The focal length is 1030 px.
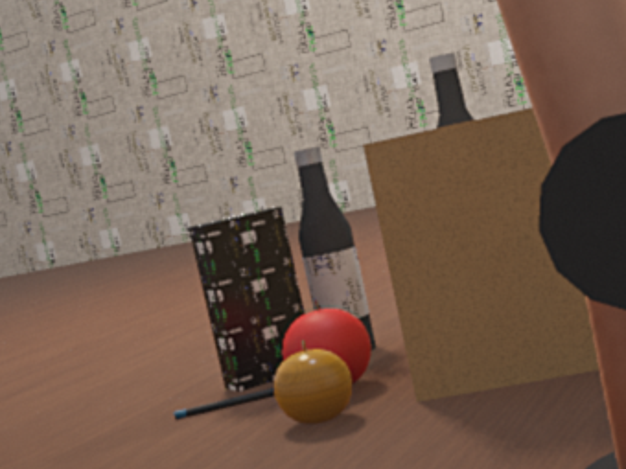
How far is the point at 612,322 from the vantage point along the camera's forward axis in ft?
1.528

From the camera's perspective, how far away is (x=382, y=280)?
172.5cm

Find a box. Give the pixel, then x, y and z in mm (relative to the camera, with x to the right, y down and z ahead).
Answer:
[247, 293], at (-67, 61, 1068)

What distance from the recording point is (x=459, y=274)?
850 mm

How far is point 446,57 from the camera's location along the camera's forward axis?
1153 mm

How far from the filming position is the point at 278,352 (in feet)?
3.548

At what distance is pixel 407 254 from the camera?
854 millimetres

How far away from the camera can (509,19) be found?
471mm

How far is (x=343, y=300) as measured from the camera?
1.116 metres

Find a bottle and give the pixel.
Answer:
[328, 245]

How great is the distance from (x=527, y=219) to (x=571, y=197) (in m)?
0.402

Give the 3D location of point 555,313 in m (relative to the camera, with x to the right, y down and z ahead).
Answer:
(0.198, 0.065, 0.844)

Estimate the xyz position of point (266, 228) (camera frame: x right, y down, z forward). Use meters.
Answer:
(-0.049, -0.005, 1.081)
